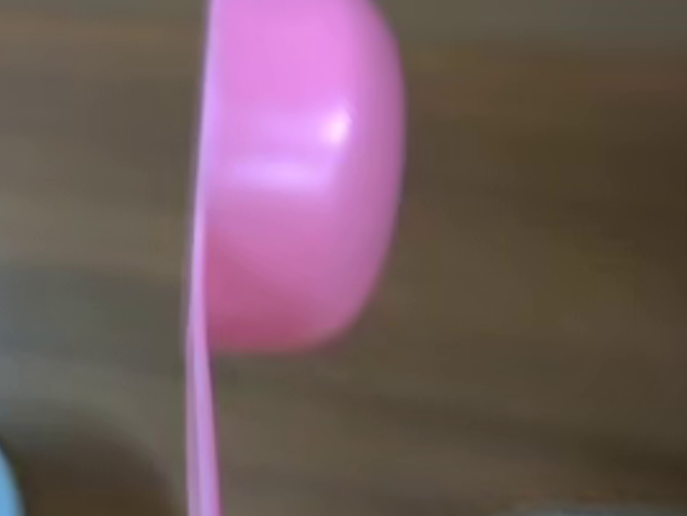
Camera-to-spot at pixel [136, 509] range? [m] Digits only.

0.336

Camera-to-scoop at [297, 159] range? [m] Digits only.

0.117

The spot at pixel [284, 180] and the spot at pixel [683, 121]: which one is nearer to the camera?

spot at pixel [284, 180]

Could you figure out which of the spot at pixel [302, 251] and the spot at pixel [425, 507] is farther away?

spot at pixel [425, 507]

How far is the scoop at [297, 159] away from the spot at pixel [683, 121]? [m] Digits only.

0.386

Depth to the spot at pixel [463, 389], please. [m] Digits only.

0.371

